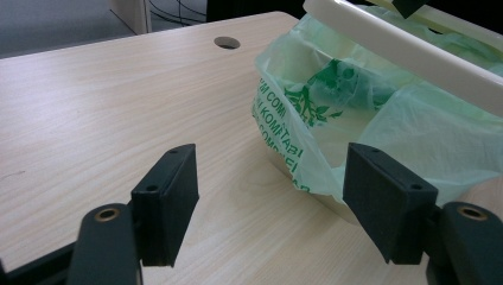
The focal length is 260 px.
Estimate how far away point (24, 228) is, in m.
0.205
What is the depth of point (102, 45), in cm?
40.3
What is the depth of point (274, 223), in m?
0.249
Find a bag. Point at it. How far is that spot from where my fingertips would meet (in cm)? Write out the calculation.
Where the fingertips would meet: pixel (272, 159), depth ~ 11.4 cm
Bag: pixel (337, 97), depth ~ 18.5 cm
Ahead = object depth - fingertip depth = 18.5 - 11.4 = 7.1 cm
Right of the fingertips ~ 5.2 cm
Down from the fingertips ~ -4.0 cm
Straight-line distance = sqrt(ahead**2 + right**2 + down**2) = sqrt(7.1**2 + 5.2**2 + (-4.0)**2) = 9.7 cm
